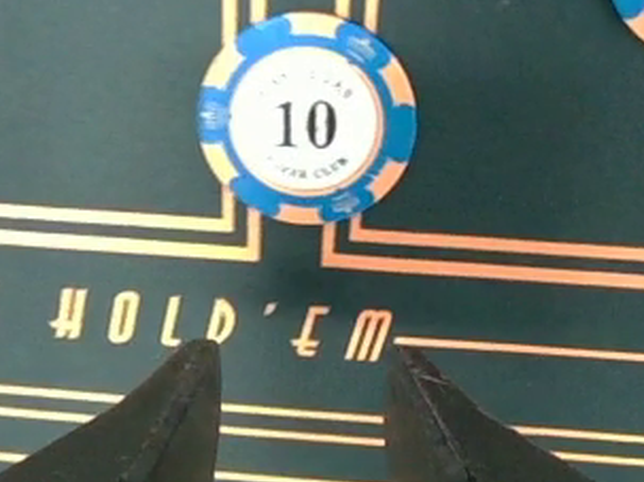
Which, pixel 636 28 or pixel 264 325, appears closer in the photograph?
pixel 636 28

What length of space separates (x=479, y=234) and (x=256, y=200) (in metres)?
0.044

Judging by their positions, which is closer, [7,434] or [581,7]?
[581,7]

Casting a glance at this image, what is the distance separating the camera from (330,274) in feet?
0.555

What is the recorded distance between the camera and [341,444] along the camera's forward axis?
186mm

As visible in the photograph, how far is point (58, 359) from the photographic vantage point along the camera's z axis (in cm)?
18.2

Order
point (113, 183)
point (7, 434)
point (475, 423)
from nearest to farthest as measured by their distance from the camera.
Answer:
point (475, 423), point (113, 183), point (7, 434)

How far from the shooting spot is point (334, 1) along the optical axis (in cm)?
14.7

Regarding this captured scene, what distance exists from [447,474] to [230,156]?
89 millimetres

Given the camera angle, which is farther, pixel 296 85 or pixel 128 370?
pixel 128 370

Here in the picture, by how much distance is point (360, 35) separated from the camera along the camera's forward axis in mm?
149

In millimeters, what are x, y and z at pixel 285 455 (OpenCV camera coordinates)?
(-8, 49, 188)

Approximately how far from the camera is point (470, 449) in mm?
94

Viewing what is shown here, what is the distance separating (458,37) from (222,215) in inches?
2.21

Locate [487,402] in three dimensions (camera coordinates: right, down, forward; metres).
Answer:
(0.036, 0.035, 0.179)

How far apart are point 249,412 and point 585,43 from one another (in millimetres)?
102

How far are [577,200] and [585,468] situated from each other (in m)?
0.064

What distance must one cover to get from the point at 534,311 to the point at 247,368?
6.1 centimetres

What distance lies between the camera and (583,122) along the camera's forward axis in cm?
15.3

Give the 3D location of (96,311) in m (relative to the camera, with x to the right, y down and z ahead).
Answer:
(-0.047, 0.015, 0.176)

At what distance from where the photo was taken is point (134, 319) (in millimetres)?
176

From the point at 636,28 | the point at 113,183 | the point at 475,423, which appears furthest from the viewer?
the point at 113,183

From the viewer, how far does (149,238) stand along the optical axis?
0.553ft
